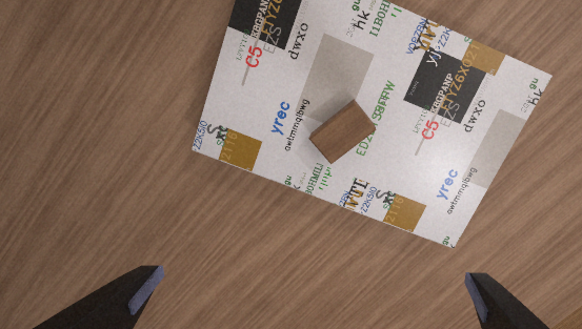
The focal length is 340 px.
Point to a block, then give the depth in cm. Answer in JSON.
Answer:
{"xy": [342, 131], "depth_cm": 18.4}

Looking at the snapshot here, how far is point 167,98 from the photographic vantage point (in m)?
0.24

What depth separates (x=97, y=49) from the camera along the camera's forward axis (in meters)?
0.24

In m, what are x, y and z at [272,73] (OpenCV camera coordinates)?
(-0.009, -0.052, 0.197)

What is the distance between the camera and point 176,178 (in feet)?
0.87

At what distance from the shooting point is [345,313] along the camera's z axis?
0.916ft

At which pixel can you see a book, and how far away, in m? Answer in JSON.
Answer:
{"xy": [393, 74], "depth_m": 0.184}

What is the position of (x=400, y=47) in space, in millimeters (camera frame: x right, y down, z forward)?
(61, -65, 179)

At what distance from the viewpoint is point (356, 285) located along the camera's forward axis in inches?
10.58

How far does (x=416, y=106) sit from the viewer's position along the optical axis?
0.19 m

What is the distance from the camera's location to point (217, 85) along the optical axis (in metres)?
0.20

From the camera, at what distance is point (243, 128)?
0.21m
